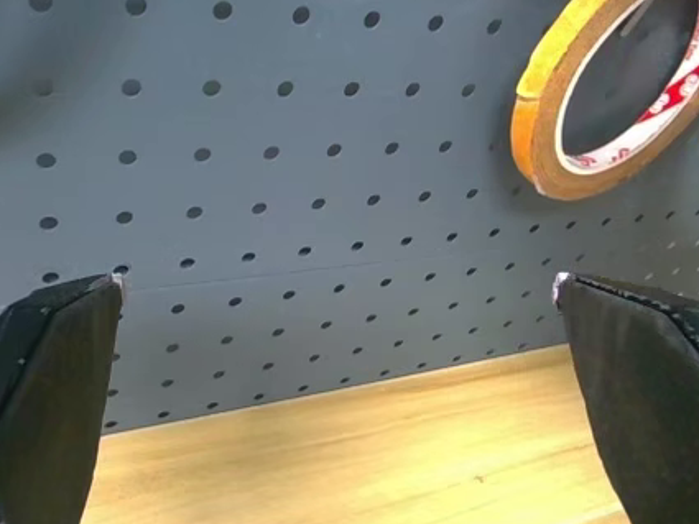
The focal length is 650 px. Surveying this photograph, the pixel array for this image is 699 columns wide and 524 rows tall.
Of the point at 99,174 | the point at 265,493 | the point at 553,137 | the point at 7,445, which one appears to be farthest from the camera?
the point at 265,493

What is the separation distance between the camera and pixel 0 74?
161mm

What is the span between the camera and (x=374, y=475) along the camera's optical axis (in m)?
0.313

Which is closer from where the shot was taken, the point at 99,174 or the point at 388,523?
the point at 99,174

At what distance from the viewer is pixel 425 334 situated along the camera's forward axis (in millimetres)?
343

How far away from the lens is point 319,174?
236mm

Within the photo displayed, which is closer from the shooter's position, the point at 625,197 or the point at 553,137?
the point at 553,137

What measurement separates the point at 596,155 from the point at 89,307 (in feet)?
0.781

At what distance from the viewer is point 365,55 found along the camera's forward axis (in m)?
0.209

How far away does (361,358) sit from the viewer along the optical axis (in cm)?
33.4

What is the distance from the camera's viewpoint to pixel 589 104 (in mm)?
264

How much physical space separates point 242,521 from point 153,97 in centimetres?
18.5

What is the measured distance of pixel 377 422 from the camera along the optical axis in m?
0.336

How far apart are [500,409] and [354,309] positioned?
116mm

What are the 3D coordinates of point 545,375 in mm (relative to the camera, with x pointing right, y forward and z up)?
(113, 393, -66)

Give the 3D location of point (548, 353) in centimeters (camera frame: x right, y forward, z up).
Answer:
(11.9, 40.7, -5.6)

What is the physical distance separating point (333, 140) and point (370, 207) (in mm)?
41

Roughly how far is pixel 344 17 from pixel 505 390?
24.8 cm

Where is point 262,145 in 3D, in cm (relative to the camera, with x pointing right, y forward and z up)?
(-3.0, 21.7, 3.9)

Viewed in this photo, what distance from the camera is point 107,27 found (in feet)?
0.546

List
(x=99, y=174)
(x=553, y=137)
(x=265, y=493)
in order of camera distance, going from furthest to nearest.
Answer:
(x=265, y=493), (x=553, y=137), (x=99, y=174)

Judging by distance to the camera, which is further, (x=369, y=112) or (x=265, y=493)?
(x=265, y=493)

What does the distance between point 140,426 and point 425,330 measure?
0.486 ft
